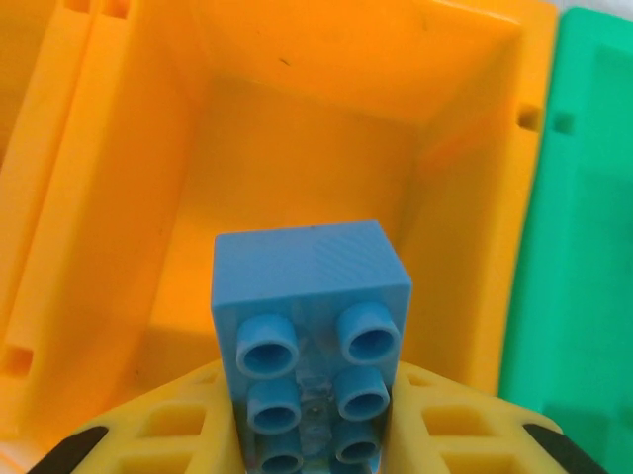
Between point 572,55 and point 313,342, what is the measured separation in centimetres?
10.8

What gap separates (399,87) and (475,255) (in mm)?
75

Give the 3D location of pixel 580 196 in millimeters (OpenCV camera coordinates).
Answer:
(130, -20, 186)

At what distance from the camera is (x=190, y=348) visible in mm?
164

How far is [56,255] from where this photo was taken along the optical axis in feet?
0.294

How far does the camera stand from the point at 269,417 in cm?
7.0

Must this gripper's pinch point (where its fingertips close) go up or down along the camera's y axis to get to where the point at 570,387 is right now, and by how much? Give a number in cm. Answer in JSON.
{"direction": "down", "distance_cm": 3.6}

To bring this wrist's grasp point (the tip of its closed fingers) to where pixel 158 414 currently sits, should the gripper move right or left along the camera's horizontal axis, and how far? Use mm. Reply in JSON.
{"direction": "left", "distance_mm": 28}

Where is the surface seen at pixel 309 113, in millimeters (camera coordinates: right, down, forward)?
(-1, -56, 174)

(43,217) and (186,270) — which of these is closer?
(43,217)

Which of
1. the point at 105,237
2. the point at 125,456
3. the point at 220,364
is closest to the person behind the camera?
the point at 125,456

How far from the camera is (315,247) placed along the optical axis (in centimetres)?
6.9

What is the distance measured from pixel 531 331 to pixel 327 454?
6.1 cm

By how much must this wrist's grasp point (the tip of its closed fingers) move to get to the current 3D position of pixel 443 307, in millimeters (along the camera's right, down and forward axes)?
(39, -14, 25)

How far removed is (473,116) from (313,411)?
10.3 cm

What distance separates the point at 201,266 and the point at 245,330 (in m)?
0.114

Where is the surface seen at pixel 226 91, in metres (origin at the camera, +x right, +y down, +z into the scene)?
(-0.037, -0.065, 0.170)

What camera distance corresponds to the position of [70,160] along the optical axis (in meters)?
0.092

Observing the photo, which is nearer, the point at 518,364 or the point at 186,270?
the point at 518,364

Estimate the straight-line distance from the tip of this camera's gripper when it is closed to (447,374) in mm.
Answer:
39

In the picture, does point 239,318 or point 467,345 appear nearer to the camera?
point 239,318

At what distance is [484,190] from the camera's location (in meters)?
0.110

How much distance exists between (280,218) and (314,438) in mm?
107

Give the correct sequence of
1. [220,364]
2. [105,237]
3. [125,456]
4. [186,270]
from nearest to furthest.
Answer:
[125,456] < [220,364] < [105,237] < [186,270]

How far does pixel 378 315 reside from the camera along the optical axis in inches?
2.42

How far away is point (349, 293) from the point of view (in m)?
0.061

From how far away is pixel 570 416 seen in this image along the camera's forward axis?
7.13 inches
